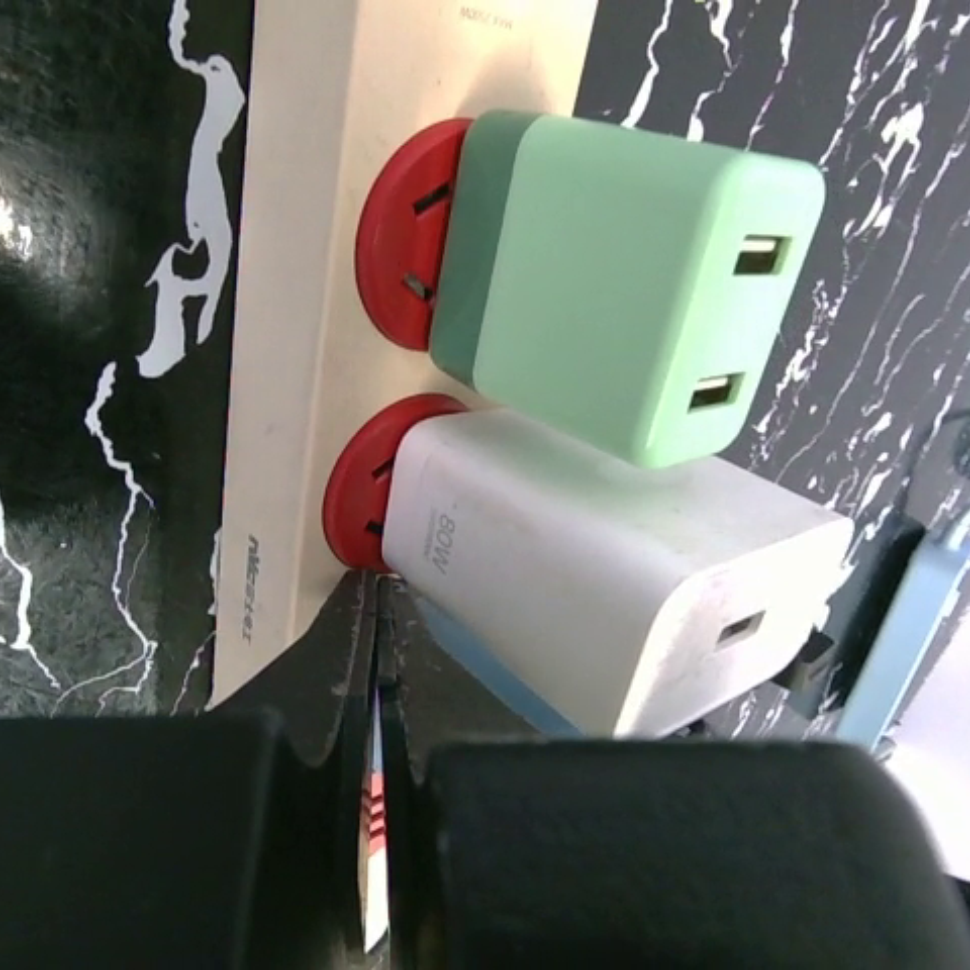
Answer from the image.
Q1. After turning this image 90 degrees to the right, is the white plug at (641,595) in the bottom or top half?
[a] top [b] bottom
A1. [b] bottom

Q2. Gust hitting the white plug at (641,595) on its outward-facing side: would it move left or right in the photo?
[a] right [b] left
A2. [b] left

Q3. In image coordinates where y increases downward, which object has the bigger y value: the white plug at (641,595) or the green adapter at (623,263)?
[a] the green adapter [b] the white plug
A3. [b] the white plug

